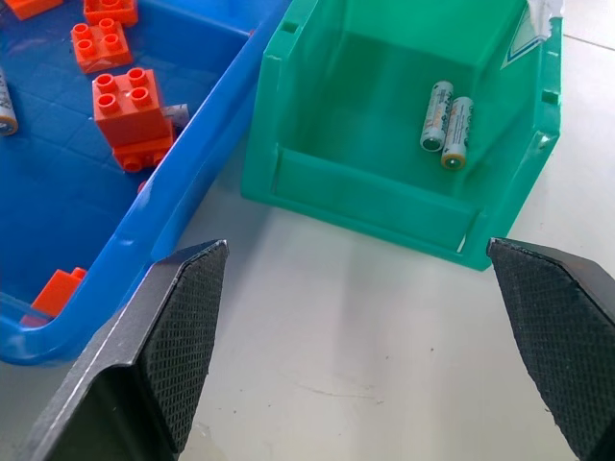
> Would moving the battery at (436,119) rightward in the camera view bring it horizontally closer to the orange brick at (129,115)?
no
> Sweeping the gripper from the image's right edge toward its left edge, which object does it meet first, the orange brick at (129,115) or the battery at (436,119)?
the battery
